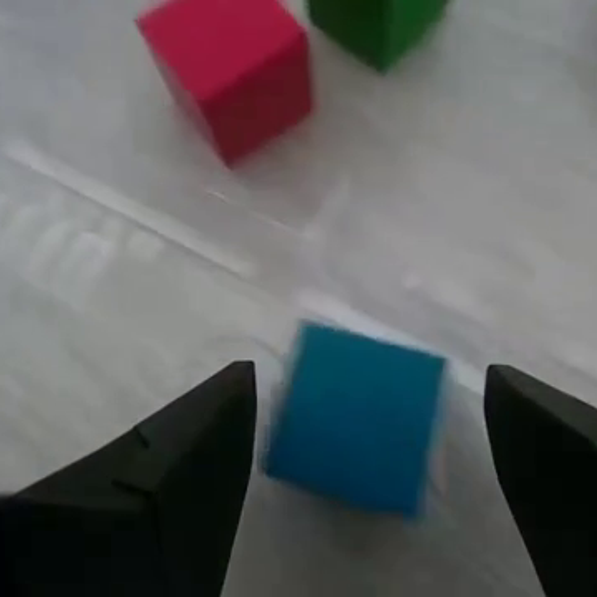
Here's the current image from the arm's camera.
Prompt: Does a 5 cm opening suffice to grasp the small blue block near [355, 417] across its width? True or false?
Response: true

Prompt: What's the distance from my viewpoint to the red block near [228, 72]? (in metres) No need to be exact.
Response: Looks like 0.13 m.

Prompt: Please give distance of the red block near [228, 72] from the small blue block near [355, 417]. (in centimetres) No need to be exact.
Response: They're about 8 cm apart.

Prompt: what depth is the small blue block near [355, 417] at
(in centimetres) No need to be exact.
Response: 10 cm, roughly.

